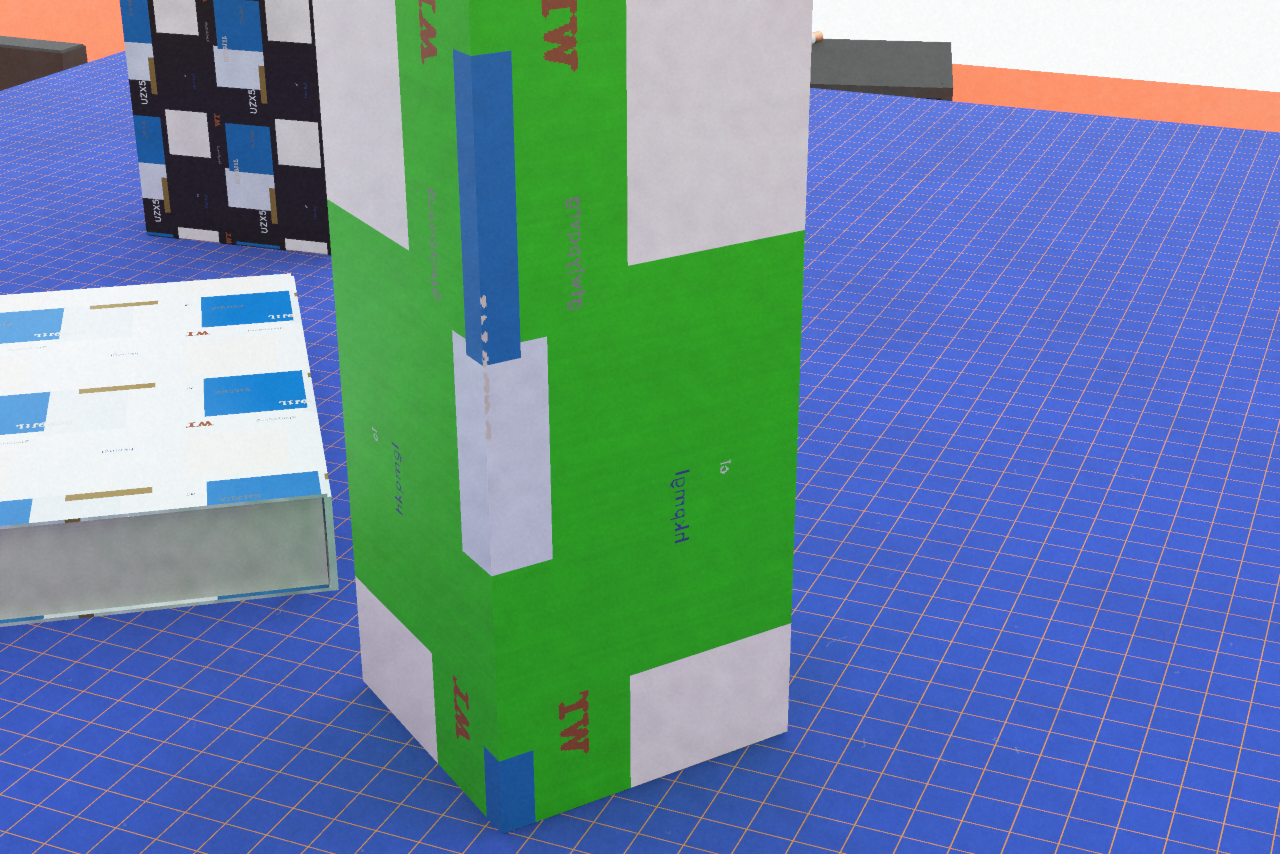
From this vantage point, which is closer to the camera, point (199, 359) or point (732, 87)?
point (732, 87)

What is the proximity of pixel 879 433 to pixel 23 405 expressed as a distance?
0.264 metres

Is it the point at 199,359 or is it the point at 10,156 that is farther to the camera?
the point at 10,156

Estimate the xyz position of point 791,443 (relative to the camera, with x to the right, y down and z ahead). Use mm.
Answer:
(33, 4, 405)

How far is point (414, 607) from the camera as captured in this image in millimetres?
416

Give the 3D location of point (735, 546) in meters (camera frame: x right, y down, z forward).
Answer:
(0.021, 0.026, 0.407)

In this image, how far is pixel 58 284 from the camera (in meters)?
0.729

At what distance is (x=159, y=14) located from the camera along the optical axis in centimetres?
74.1

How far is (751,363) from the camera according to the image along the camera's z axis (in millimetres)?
391

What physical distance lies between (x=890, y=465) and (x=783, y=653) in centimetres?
15.8

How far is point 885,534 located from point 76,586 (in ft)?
0.734

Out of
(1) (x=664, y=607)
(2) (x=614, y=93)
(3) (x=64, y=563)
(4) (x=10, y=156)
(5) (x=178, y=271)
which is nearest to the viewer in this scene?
(2) (x=614, y=93)

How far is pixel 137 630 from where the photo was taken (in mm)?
482

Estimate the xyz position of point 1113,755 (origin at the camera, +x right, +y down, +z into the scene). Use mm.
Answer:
(110, 76, 428)

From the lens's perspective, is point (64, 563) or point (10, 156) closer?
point (64, 563)

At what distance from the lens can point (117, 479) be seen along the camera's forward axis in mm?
498

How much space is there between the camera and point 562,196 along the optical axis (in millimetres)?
352

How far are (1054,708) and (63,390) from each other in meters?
0.304

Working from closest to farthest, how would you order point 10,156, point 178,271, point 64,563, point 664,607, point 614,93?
point 614,93
point 664,607
point 64,563
point 178,271
point 10,156

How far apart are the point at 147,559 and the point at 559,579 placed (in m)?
0.154

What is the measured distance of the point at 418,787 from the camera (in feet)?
1.369

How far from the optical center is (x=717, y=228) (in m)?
0.374

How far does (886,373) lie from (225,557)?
25.3cm
